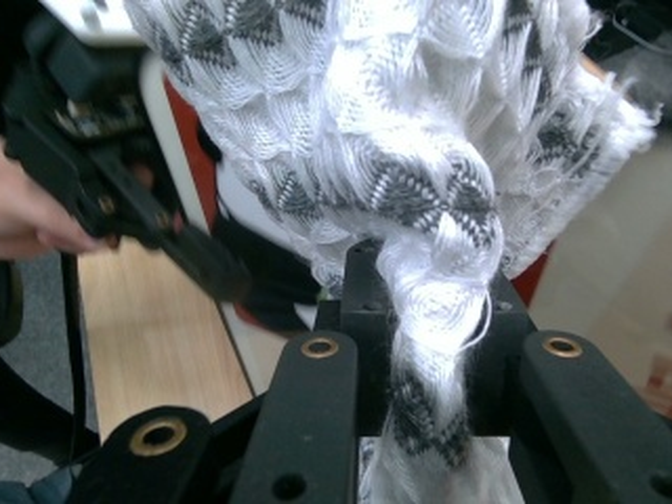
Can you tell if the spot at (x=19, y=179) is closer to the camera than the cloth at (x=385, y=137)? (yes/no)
No
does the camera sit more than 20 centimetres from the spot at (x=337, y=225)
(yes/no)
No
